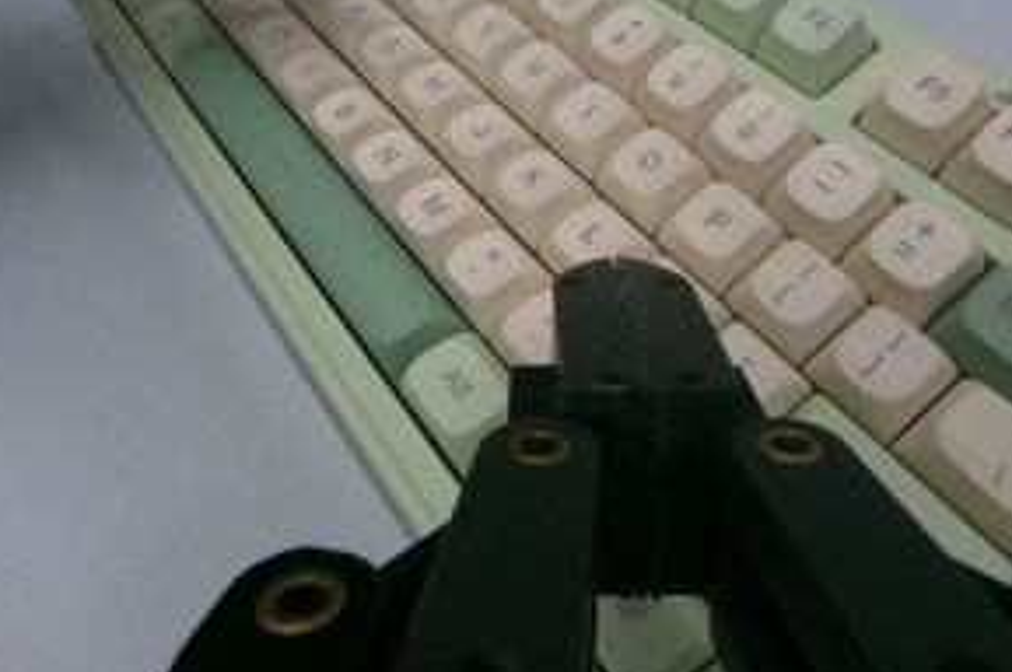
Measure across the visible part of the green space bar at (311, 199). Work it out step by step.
Physical size ≈ 1.7 cm
Edges: (278, 226), (341, 175)
Apparent size = √((341 - 278)² + (226 - 175)²) = 81 px
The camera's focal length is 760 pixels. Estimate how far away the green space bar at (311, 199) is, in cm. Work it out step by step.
Depth = focal length · physical size / apparent size = 760 · 1.7 / 81 = 16.0 cm
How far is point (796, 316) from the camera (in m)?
0.130
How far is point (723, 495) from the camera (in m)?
0.067
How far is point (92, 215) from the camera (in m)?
0.212
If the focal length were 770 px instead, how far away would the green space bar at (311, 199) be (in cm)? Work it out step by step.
Depth = focal length · physical size / apparent size = 770 · 1.7 / 81 = 16.2 cm
